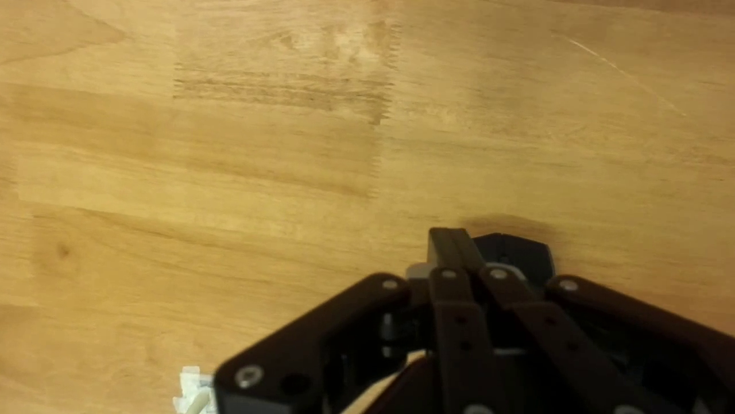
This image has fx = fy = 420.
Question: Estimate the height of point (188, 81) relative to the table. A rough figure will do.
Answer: 0.00 m

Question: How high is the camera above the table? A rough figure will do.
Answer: 0.26 m

